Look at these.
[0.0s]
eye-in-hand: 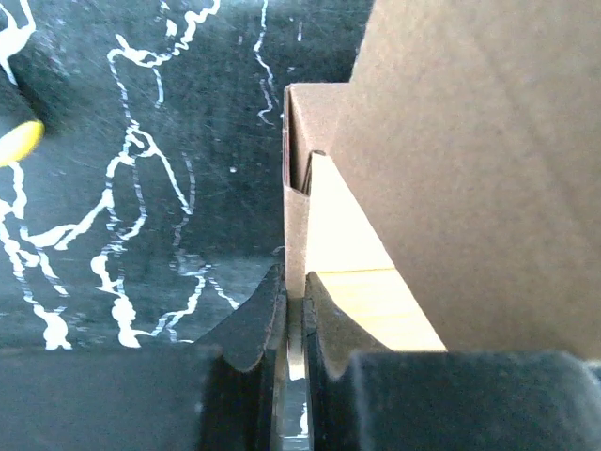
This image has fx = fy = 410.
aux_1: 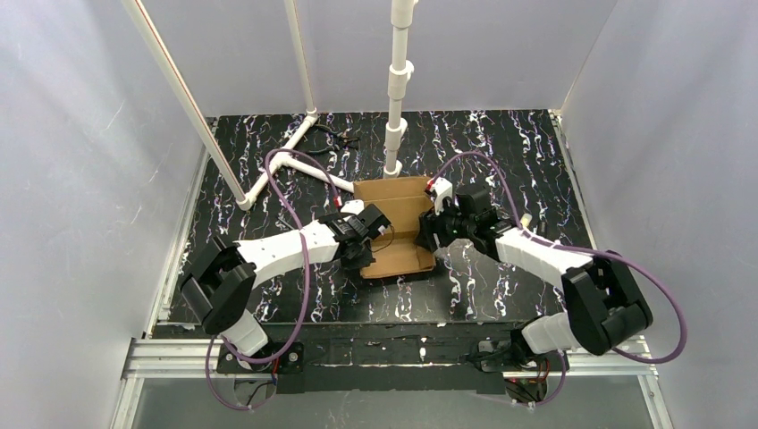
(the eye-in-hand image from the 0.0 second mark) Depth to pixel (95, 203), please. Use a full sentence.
The z-distance from the camera to pixel (95, 203) is 16.4 cm.
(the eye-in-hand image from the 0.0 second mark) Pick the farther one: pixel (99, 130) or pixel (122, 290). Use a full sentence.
Checking pixel (99, 130) against pixel (122, 290), the farther from the camera turns out to be pixel (122, 290).
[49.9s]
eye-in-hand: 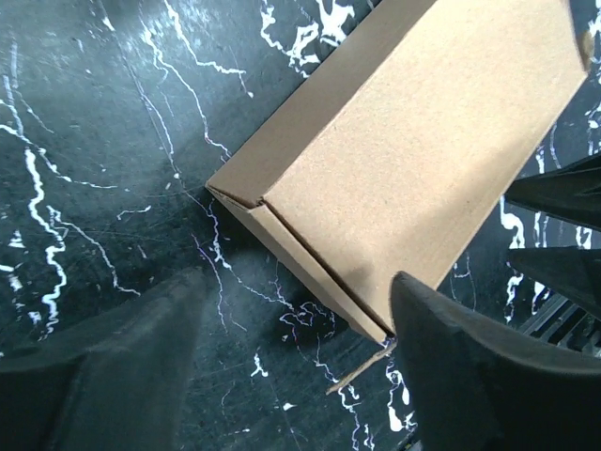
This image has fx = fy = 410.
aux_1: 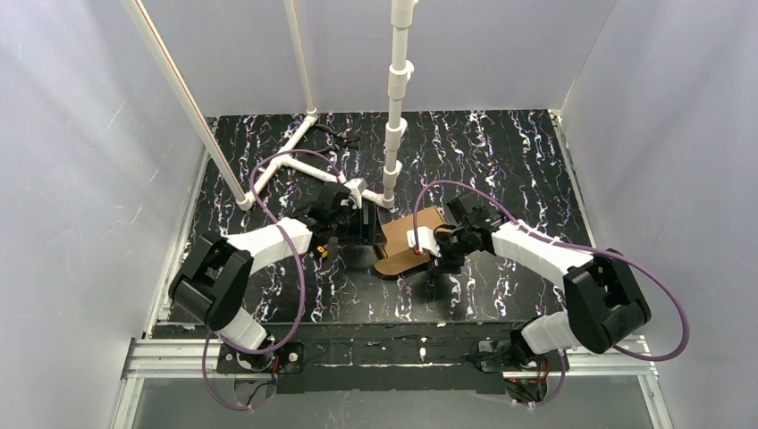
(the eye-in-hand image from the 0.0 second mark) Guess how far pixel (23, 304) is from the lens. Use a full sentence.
Relative to the camera, pixel (23, 304) sits at a depth of 18.2 cm.
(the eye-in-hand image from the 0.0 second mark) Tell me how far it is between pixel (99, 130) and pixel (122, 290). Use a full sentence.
A string stretched from pixel (99, 130) to pixel (122, 290) would measure 7.3 cm.
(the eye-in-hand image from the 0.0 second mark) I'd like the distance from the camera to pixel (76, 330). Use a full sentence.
Looking through the camera, pixel (76, 330) is about 19.1 cm away.
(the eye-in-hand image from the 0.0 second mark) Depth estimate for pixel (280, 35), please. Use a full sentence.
The distance between the lens and pixel (280, 35) is 14.3 cm.
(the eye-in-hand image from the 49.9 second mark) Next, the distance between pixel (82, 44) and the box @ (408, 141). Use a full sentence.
The direct distance between pixel (82, 44) and the box @ (408, 141) works out to 12.4 cm.
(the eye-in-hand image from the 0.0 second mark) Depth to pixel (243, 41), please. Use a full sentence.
The camera sees pixel (243, 41) at a depth of 14.3 cm.
